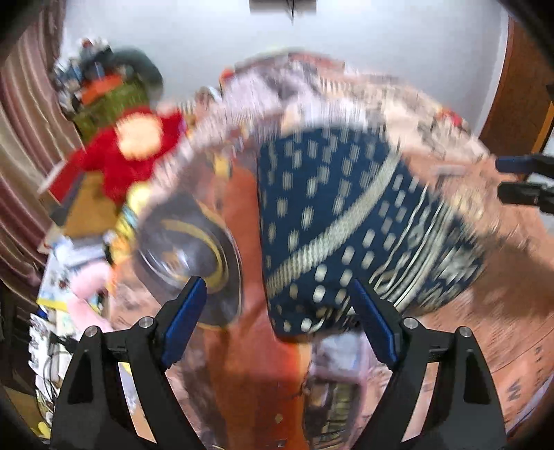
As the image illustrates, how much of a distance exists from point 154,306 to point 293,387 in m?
0.16

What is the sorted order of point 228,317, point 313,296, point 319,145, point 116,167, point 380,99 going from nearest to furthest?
point 313,296
point 228,317
point 319,145
point 116,167
point 380,99

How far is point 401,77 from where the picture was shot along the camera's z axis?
1172 mm

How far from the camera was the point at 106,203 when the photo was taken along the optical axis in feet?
1.26

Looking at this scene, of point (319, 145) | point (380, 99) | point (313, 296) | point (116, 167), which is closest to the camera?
point (313, 296)

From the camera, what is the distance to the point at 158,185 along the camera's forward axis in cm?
24.7

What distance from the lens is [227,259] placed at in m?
0.22

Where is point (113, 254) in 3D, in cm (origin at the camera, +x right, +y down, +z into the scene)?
(-22.0, 4.2, 22.0)

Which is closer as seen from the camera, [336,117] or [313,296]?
[313,296]

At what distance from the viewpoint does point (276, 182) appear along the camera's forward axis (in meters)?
0.22

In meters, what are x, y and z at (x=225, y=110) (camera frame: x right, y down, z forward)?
(-0.121, -0.261, 0.435)

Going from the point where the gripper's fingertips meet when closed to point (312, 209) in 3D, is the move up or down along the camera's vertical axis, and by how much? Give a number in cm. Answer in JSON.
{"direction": "up", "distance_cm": 4.6}

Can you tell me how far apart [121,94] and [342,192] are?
1481 mm

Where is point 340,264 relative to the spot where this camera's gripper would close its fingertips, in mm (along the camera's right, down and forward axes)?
(50, -1, 33)

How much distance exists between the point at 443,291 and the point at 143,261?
0.971 feet

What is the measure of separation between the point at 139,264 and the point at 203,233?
0.08 metres

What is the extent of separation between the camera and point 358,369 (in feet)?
0.55

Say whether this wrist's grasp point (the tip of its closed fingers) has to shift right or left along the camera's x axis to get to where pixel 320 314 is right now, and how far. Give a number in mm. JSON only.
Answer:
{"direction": "right", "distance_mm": 35}

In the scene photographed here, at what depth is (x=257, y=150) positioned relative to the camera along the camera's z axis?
346mm

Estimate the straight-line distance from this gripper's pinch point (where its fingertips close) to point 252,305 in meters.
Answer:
0.10

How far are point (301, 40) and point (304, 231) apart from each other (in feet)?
4.87

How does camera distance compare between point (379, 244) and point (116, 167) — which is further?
point (116, 167)

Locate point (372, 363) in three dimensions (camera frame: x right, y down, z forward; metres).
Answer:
(0.096, 0.142, 0.164)

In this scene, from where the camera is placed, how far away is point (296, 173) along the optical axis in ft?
0.69

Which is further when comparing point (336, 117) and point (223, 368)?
point (336, 117)

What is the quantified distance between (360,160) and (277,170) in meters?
0.09

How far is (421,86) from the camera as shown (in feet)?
3.92
